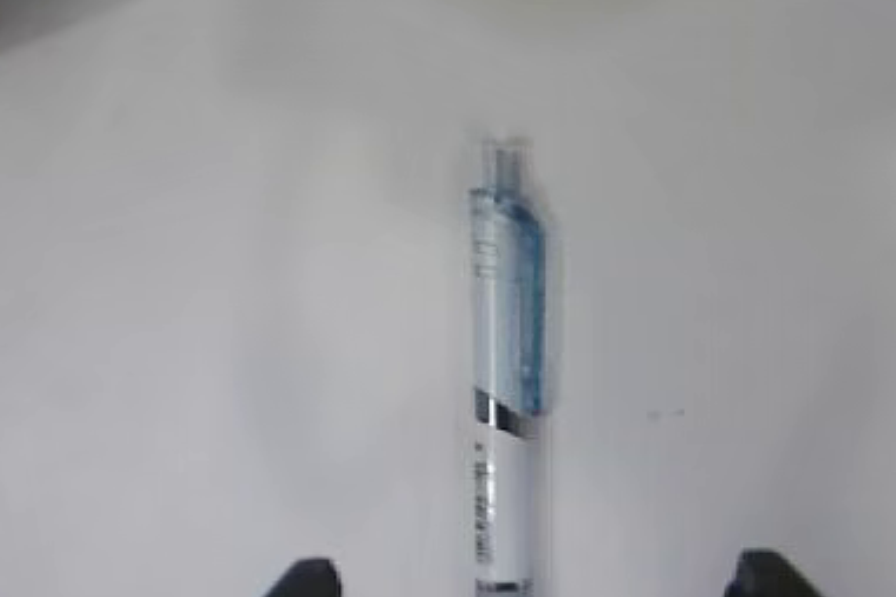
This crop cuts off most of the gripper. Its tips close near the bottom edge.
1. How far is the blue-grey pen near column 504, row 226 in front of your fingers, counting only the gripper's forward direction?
~0.137 m
